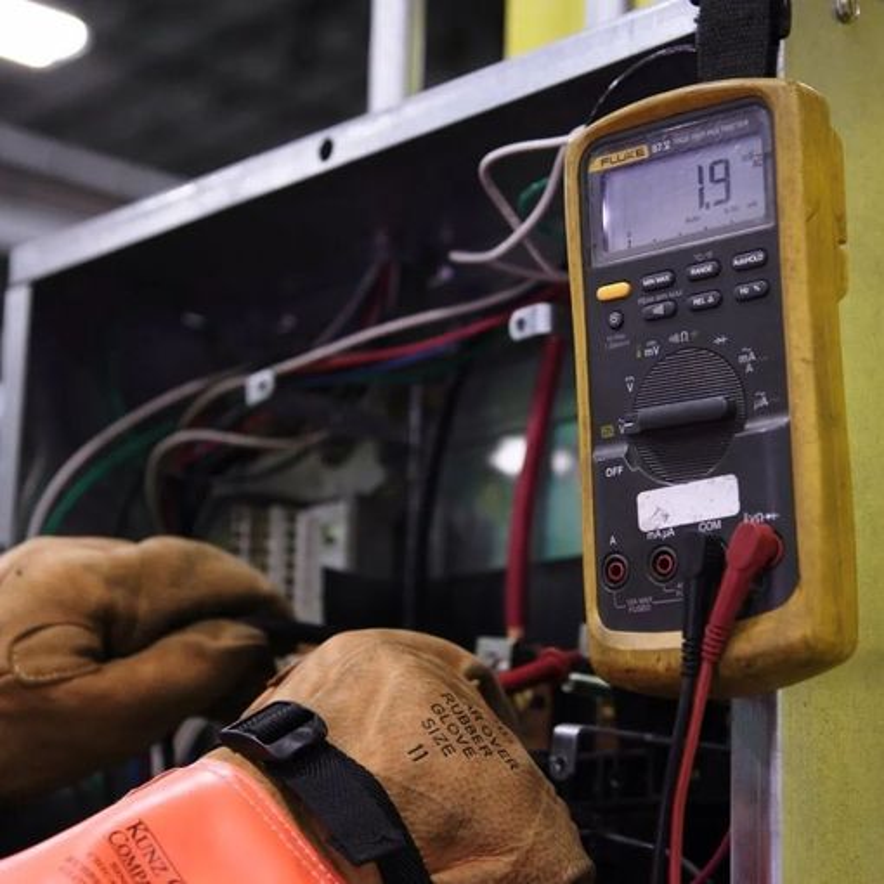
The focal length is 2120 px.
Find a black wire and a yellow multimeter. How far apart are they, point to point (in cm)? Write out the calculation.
Black wire: pixel (427, 507), depth: about 101.0 cm
Yellow multimeter: pixel (711, 371), depth: about 68.0 cm
Difference across the image: about 10.8 cm
Depth difference = 101.0 - 68.0 = 33.0 cm
Total distance = sqrt(difference across the image^2 + depth difference^2) = sqrt(10.8^2 + 33.0^2) = 34.7 cm
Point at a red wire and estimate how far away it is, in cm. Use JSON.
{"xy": [529, 487], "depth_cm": 91.7}
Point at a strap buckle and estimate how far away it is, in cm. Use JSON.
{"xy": [276, 734], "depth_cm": 68.2}
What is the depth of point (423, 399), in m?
1.07
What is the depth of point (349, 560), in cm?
104.9
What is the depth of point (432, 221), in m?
0.94
